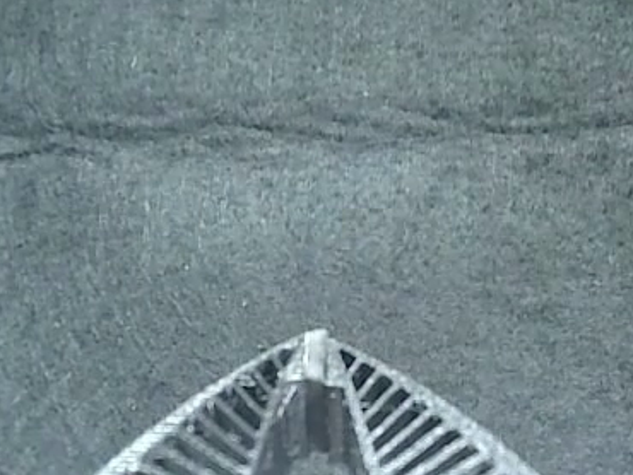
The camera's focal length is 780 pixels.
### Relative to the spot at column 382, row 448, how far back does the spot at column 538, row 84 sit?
0.088 m

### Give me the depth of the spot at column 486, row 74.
0.193 m

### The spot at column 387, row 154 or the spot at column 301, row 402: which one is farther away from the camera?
the spot at column 387, row 154

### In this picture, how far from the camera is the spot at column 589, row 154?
0.182 m

